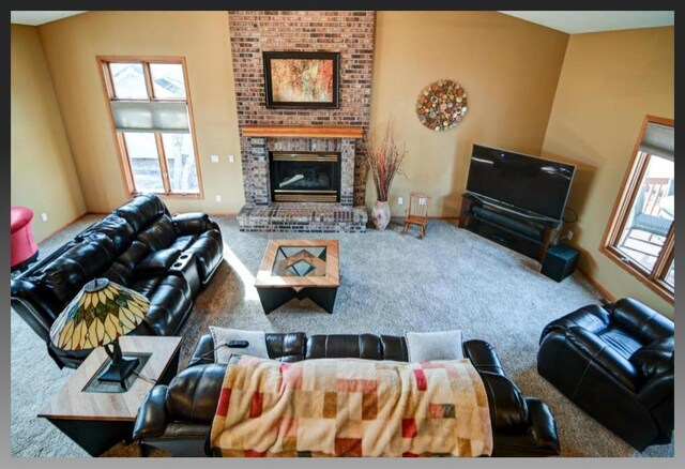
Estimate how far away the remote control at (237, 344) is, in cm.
236.7
